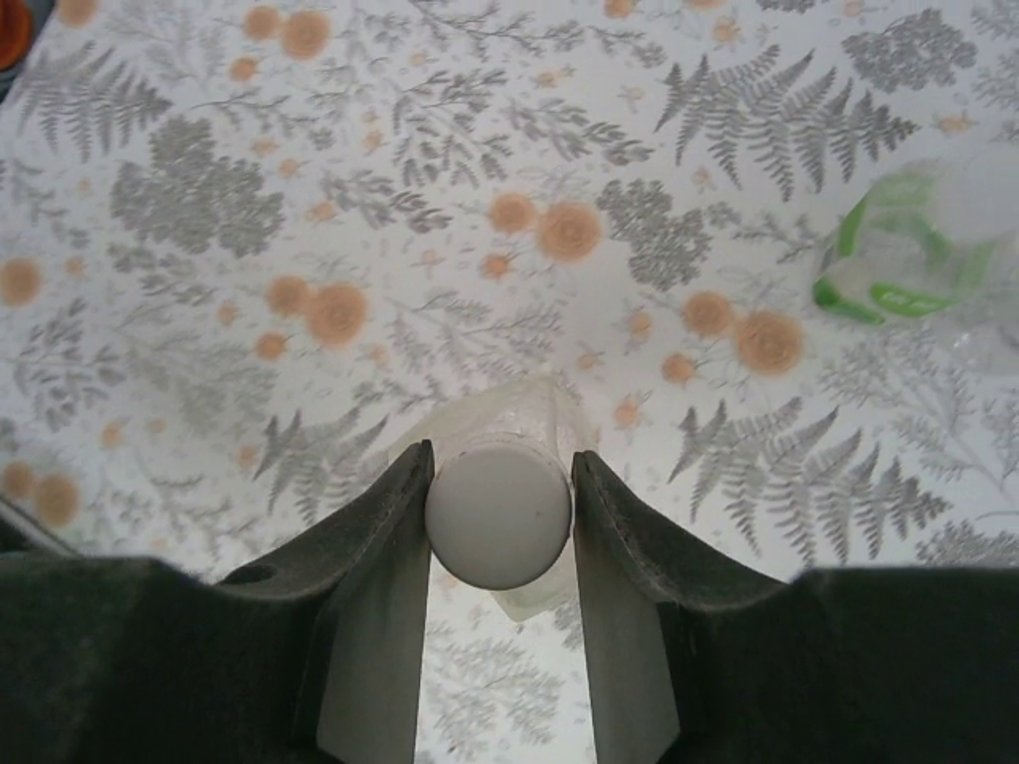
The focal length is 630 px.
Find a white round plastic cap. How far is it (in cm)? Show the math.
Position in the image: (497, 508)
Endpoints: (498, 440), (498, 589)
Size in pixels = 589 - 440 = 149 px
Real size ~ 3.2 cm
Distance = focal length * real size / size in pixels = 630 * 3.2 / 149 = 13.5 cm
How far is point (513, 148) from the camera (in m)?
0.433
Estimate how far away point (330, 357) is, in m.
0.445
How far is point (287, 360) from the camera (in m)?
0.451
